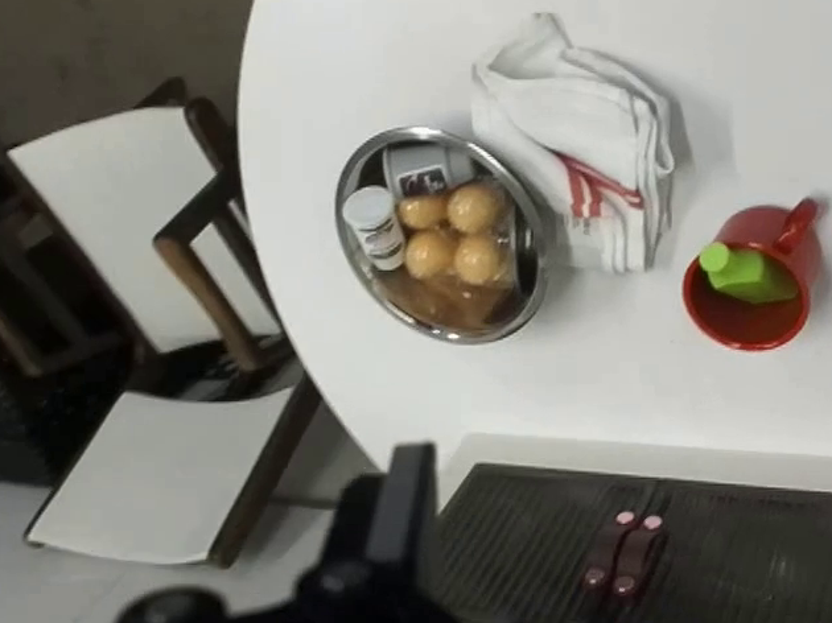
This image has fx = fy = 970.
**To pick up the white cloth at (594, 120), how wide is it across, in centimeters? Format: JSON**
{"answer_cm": 12.4}

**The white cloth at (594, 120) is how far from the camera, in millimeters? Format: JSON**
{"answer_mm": 715}

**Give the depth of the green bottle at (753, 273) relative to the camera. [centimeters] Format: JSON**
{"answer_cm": 71.1}

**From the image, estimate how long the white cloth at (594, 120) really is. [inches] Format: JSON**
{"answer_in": 7.6}

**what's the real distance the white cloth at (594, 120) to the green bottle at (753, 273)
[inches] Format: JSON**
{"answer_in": 6.4}

